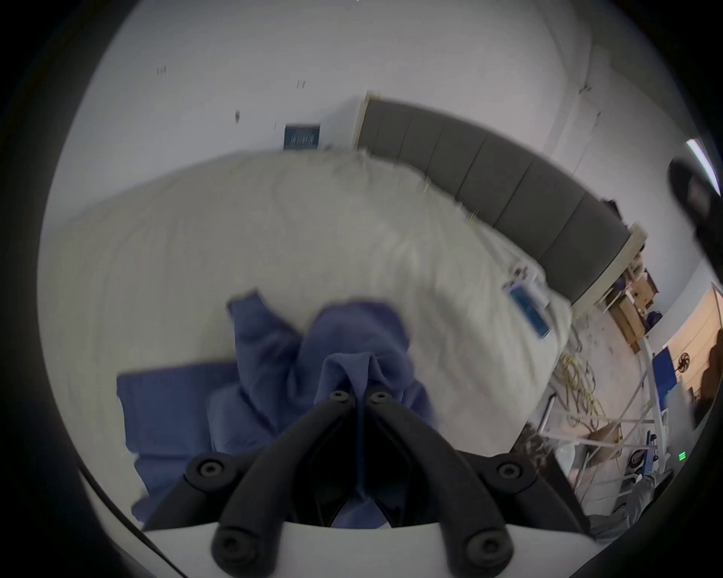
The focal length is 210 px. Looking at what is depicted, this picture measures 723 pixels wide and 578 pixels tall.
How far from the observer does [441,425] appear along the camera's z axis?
0.215m

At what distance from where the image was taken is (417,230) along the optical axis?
46.2 cm

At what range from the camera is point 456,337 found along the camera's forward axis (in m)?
0.305

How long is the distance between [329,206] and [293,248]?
0.565 feet

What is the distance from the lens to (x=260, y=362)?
7.28 inches

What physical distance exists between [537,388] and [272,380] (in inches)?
16.57

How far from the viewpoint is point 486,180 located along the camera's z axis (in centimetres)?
50.8

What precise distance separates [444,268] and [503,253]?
24.4 cm

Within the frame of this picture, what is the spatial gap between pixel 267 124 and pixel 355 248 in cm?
83.7

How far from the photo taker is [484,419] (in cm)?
22.6

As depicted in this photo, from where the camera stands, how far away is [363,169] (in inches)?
26.50

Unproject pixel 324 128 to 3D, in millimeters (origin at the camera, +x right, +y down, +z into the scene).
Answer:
(-187, -807, 860)

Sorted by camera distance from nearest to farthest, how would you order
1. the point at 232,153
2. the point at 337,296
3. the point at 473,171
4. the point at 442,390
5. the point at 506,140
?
1. the point at 442,390
2. the point at 337,296
3. the point at 506,140
4. the point at 473,171
5. the point at 232,153

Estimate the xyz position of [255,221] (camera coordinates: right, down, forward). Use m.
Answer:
(-0.211, -0.136, 0.376)

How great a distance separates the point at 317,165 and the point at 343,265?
0.507 meters

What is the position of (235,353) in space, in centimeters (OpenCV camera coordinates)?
(-14.8, 7.5, 21.4)

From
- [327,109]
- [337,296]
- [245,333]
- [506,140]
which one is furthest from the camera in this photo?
[327,109]

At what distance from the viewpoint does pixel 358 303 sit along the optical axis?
303 millimetres

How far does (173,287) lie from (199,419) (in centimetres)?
20.3

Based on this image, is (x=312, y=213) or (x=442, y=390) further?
(x=312, y=213)

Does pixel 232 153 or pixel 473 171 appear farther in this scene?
pixel 232 153

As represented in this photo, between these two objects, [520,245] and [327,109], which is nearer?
[520,245]

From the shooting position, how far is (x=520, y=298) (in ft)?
1.331
